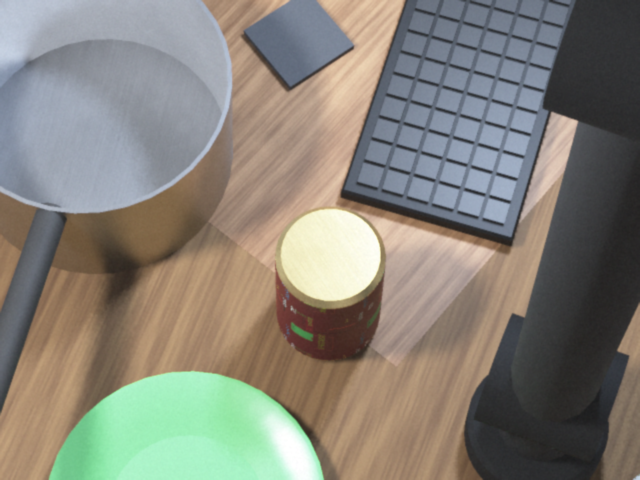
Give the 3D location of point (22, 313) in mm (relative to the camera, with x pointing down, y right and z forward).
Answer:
(47, -192, 1273)

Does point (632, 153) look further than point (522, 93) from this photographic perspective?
No

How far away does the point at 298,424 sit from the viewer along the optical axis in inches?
53.47

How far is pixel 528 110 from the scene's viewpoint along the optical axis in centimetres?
146.2

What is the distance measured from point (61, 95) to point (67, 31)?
48 millimetres

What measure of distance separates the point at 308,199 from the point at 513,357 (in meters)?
0.260

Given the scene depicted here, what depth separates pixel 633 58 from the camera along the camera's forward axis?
0.722 m

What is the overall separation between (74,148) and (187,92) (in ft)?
0.311

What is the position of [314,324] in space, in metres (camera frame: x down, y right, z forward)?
(0.057, -0.004, 1.332)

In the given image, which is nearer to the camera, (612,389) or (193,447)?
(612,389)

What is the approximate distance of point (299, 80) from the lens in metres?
1.479

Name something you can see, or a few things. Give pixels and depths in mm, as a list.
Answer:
- tile (298, 40): 1493 mm

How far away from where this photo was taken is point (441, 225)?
143.6 centimetres

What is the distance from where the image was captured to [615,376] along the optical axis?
4.087 ft

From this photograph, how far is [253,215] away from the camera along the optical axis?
56.78 inches

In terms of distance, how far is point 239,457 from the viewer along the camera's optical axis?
1366 millimetres

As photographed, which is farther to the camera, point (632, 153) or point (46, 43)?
point (46, 43)

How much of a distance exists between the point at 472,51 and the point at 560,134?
91mm
